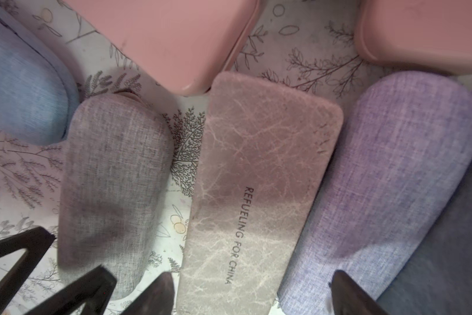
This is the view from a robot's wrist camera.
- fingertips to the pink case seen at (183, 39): 14 centimetres
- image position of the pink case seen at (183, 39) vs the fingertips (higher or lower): higher
